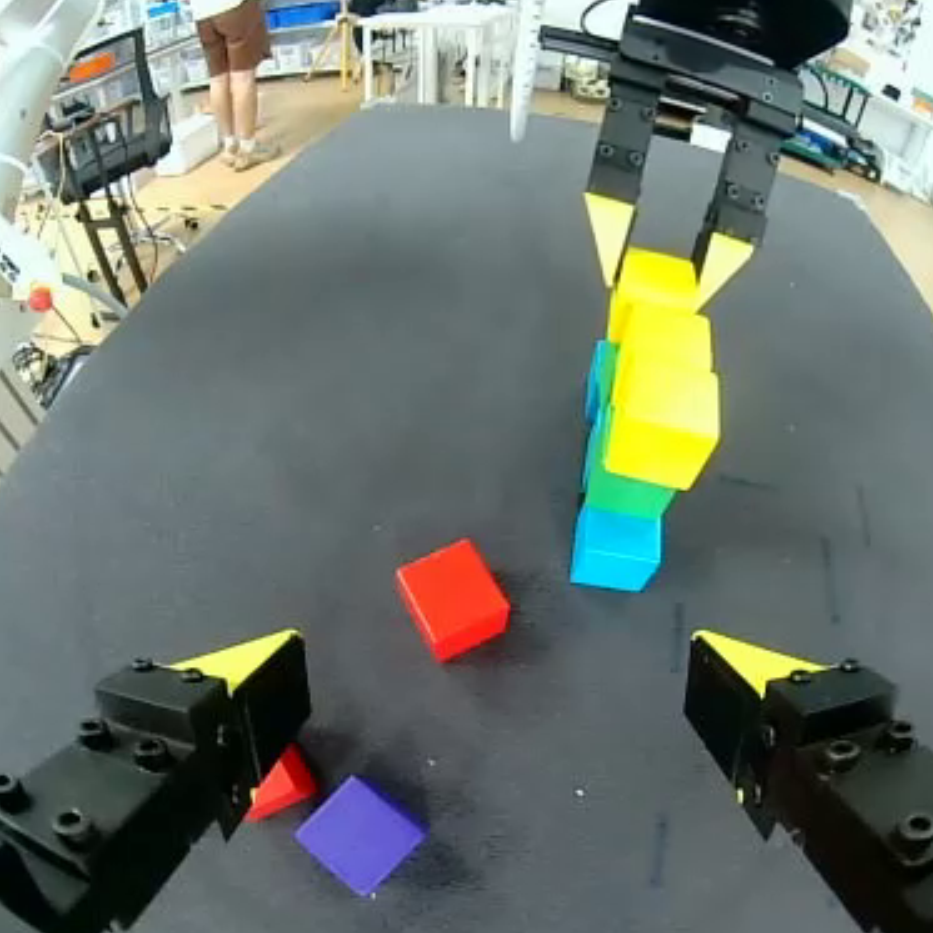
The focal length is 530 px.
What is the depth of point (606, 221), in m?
0.20
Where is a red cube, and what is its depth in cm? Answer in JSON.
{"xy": [453, 599], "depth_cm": 17.6}
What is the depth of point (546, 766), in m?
0.17
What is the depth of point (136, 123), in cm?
119.0
